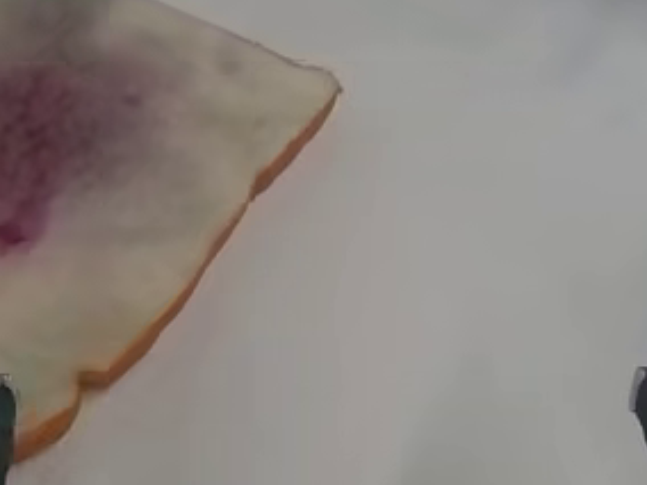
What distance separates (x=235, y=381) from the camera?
163 millimetres

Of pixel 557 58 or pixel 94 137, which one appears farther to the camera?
pixel 557 58

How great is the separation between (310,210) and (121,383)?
6.4cm

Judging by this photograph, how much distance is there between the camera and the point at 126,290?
0.16 m

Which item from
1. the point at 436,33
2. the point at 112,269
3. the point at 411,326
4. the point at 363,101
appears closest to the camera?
the point at 112,269

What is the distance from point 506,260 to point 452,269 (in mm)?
15

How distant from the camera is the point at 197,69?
20.5 cm

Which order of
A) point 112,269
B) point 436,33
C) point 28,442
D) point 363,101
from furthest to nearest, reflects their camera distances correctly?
point 436,33 → point 363,101 → point 112,269 → point 28,442

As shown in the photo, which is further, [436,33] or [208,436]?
[436,33]

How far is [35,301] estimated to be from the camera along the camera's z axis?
15.1 cm

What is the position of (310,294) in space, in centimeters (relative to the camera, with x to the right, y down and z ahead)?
(-0.3, 1.1, 18.3)

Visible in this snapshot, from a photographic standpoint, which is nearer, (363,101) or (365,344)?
(365,344)

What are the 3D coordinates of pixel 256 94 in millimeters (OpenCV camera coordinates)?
(-15, -33, 205)

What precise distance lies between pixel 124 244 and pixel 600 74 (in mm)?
170

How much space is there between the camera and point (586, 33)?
0.29m

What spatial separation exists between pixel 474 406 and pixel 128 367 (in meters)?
0.07

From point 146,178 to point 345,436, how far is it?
0.209 feet

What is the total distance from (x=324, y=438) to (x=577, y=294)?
0.08 m

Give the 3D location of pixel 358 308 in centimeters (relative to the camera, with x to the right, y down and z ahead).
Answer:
(0.7, 1.4, 18.4)

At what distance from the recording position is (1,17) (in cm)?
20.0

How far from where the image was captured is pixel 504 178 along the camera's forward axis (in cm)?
22.8

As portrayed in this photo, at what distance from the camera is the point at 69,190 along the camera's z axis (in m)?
0.17

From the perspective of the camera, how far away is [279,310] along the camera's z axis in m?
0.18
